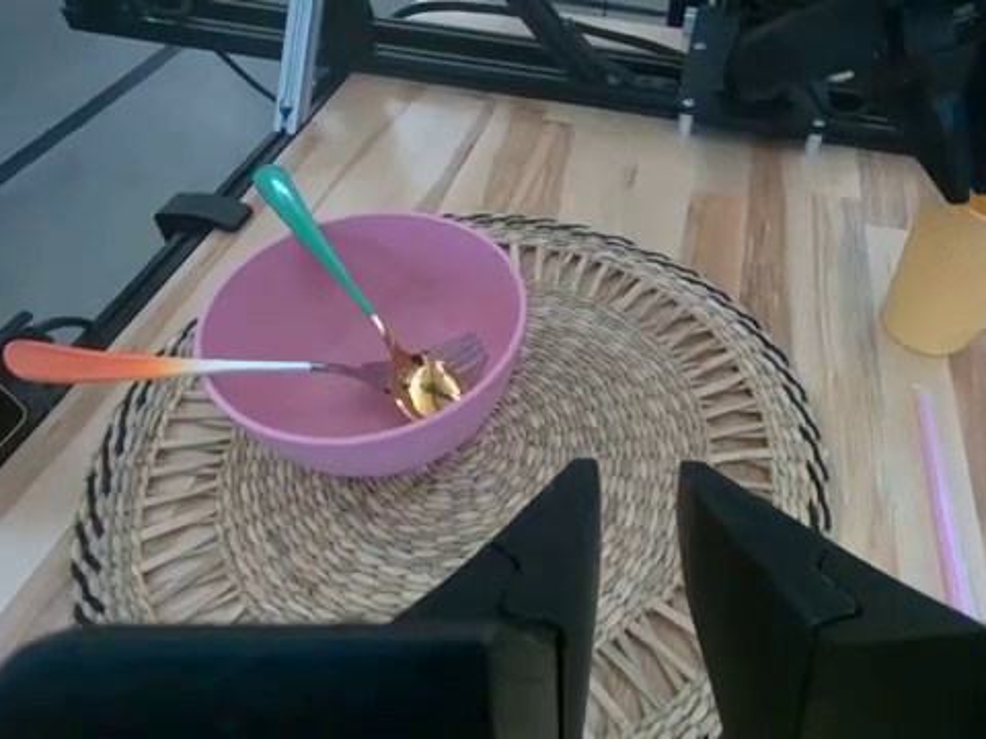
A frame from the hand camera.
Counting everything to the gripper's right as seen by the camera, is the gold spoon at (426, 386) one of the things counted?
no
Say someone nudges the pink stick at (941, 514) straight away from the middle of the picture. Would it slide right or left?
right
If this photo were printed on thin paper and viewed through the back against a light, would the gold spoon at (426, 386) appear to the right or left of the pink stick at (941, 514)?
right
